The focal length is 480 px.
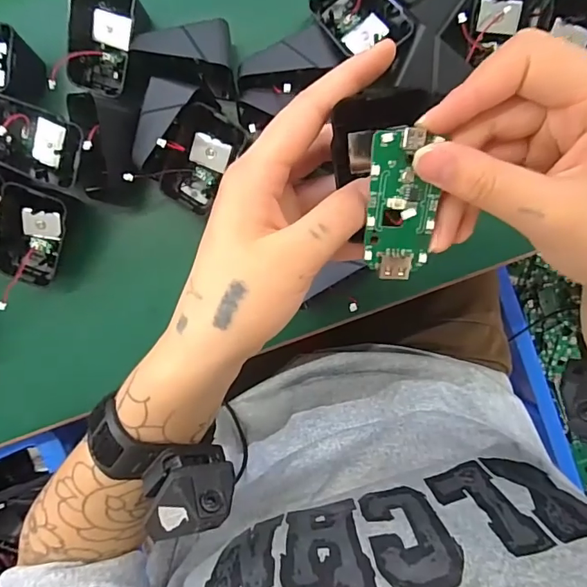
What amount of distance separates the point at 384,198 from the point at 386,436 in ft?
0.73

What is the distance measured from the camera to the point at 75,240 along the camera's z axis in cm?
35.9

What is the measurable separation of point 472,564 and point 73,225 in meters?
0.33

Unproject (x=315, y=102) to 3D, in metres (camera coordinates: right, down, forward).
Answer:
(0.009, -0.081, 0.203)

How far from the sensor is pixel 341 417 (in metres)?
0.41

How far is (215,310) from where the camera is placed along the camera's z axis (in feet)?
0.66

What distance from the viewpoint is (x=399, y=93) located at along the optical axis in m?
0.20

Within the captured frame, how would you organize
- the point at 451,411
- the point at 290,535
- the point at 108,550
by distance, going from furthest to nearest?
the point at 451,411 → the point at 108,550 → the point at 290,535

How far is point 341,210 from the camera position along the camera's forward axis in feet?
0.68

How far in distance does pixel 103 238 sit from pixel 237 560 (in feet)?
0.81

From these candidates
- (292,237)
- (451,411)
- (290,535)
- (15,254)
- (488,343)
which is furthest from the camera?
(488,343)

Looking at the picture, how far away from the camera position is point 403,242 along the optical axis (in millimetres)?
214

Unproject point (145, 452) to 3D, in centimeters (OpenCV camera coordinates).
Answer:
(-7.7, 8.3, 24.9)

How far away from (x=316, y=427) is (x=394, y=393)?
0.07 meters

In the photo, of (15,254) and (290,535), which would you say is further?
(15,254)

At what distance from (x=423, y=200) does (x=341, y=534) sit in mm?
177

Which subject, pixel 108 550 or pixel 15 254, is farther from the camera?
pixel 15 254

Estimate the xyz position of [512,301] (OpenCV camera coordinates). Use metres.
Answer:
(0.281, 0.011, 0.614)

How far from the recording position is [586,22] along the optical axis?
0.32 m

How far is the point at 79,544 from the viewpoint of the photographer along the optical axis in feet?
0.92

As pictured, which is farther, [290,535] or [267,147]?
[290,535]

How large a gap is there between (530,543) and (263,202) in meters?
0.20

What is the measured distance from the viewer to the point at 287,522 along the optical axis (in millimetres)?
281
